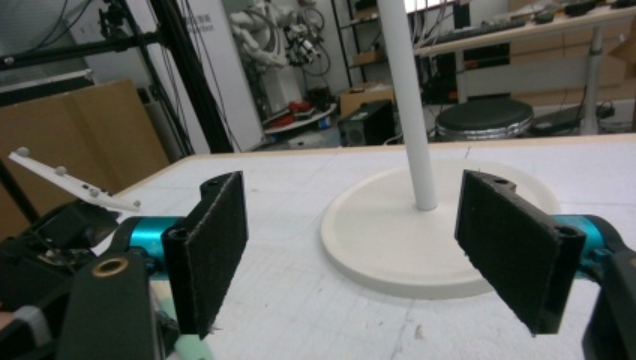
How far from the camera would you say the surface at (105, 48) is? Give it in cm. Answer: The surface at (105, 48) sits about 123.1 cm away.
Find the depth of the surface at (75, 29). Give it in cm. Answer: It's about 230.8 cm away.
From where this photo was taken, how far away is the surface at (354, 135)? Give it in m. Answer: Roughly 1.788 m.
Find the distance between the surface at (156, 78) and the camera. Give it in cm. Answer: Close to 146.0 cm.
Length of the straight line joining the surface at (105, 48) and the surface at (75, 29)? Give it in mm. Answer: Roughly 1530 mm in a straight line.
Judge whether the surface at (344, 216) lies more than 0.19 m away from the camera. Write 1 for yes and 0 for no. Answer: 1
